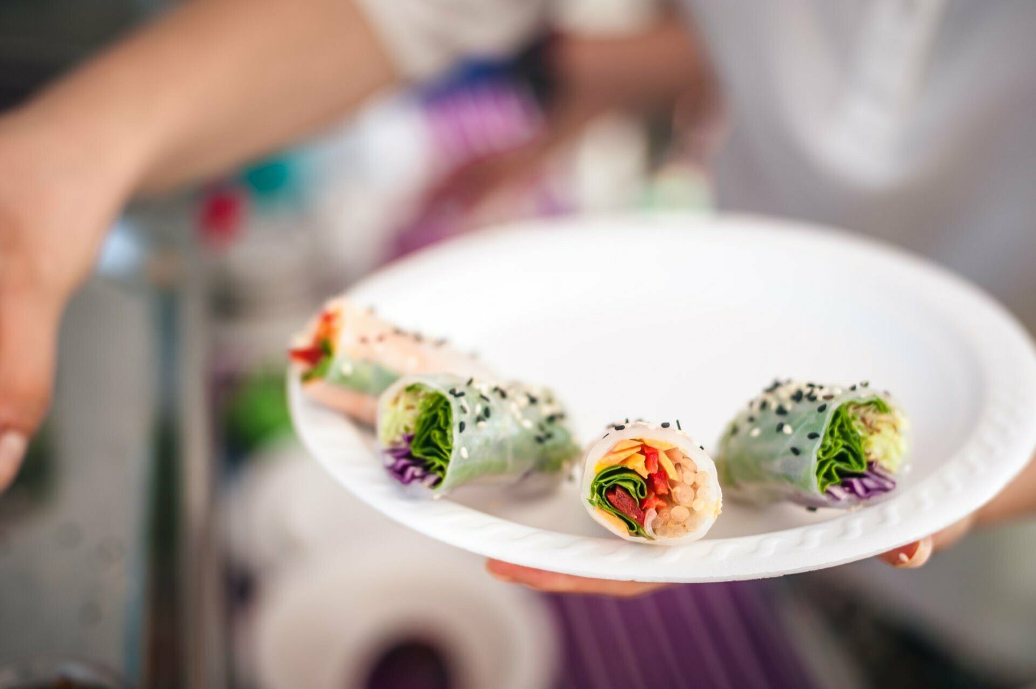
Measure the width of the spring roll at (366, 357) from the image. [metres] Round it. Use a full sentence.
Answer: The spring roll at (366, 357) is approximately 0.04 meters in width.
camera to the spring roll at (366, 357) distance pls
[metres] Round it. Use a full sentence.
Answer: The camera sees the spring roll at (366, 357) at a depth of 0.30 meters.
